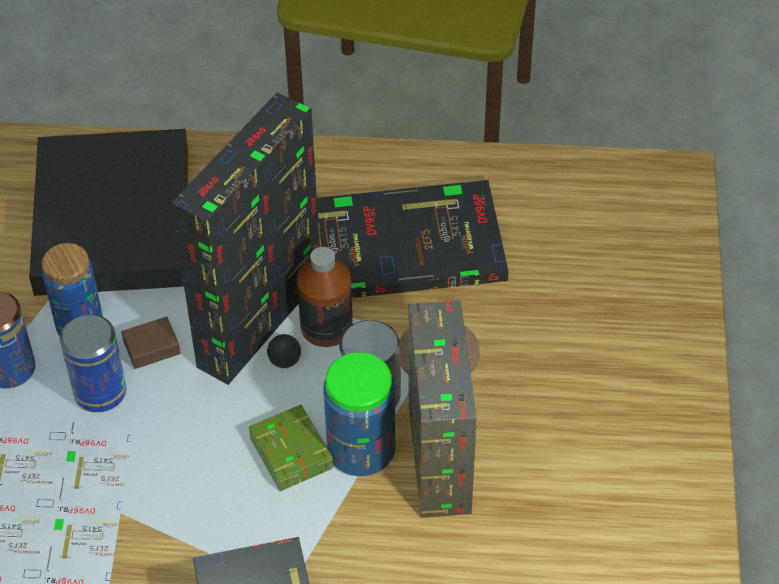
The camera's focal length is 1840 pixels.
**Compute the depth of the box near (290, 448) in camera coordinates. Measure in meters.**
2.21 m

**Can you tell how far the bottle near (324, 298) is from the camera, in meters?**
2.26 m

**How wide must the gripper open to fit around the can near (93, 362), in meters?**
0.06 m

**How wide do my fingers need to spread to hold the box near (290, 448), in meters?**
0.07 m

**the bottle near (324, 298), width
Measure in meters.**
0.07 m

